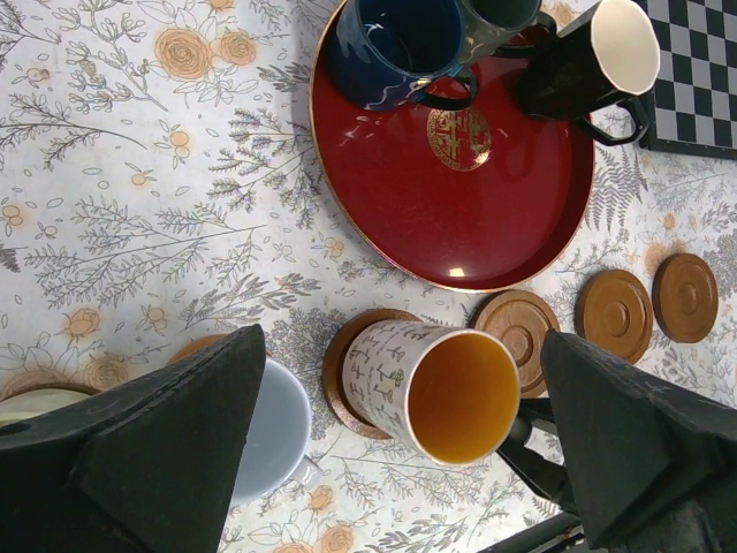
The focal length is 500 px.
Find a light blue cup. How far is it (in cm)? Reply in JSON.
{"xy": [274, 461], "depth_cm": 29.3}
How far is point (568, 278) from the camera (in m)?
0.53
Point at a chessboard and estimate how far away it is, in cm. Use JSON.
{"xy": [719, 103], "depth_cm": 62.3}
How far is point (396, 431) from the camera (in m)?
0.31
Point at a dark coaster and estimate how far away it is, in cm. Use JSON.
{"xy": [684, 285], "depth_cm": 59.7}
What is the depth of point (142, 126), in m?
0.36
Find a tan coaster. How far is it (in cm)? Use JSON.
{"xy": [339, 409], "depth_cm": 40.0}
